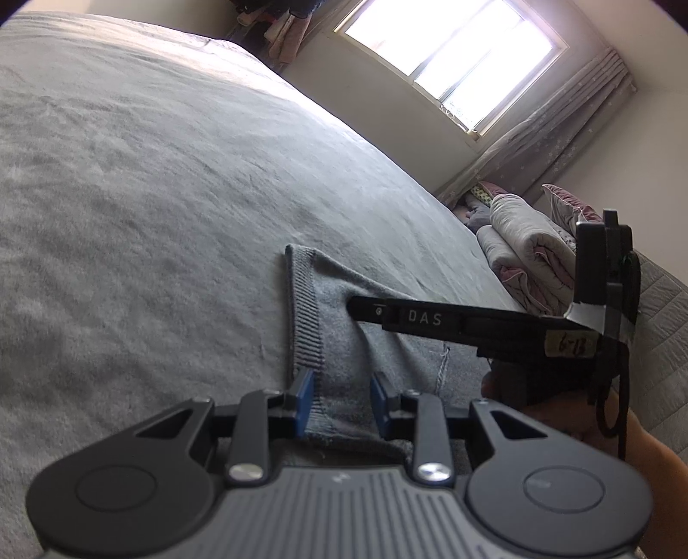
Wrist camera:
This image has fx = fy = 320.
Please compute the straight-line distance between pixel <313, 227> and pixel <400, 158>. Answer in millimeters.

About 2204 millimeters.

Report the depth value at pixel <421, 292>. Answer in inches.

About 14.5 inches.

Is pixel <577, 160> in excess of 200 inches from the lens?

No.

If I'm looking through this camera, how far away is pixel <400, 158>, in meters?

About 2.191 meters.

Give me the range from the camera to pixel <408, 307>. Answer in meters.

About 0.185 meters.

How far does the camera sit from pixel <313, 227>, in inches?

About 11.3 inches.

